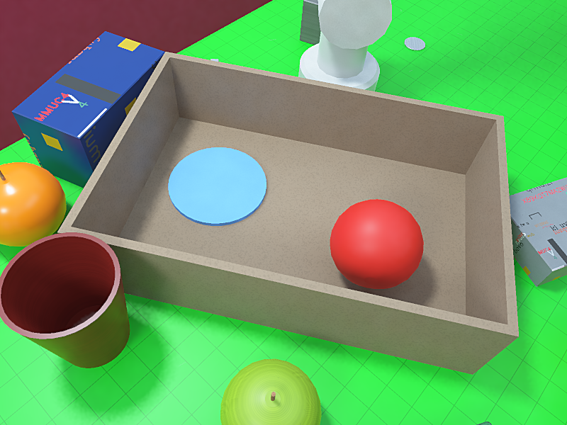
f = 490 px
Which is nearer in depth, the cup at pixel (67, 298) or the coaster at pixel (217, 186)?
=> cup
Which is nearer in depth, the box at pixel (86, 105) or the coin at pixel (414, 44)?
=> box
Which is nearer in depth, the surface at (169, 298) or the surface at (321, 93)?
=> surface at (169, 298)
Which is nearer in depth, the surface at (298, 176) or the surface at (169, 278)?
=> surface at (169, 278)
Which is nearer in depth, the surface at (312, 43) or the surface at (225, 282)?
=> surface at (225, 282)
